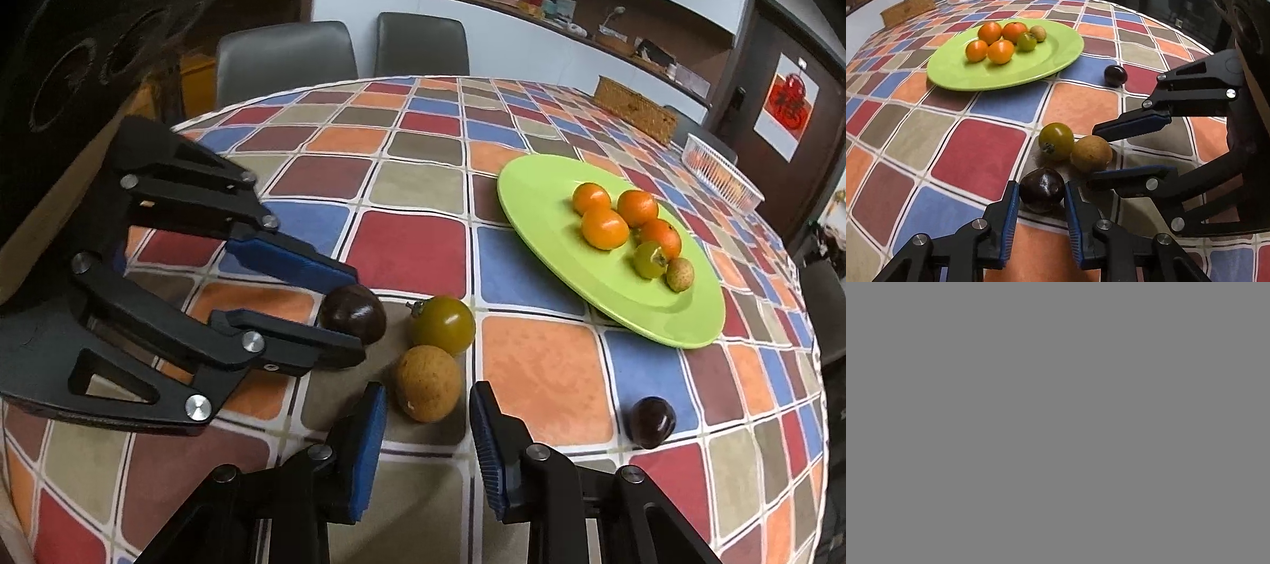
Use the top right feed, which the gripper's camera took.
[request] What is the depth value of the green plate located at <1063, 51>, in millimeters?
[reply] About 244 mm.
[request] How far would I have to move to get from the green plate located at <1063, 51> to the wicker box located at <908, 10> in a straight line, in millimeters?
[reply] About 823 mm.
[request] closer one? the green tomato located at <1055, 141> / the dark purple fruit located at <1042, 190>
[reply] The dark purple fruit.
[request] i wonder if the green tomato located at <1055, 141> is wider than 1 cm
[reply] Yes.
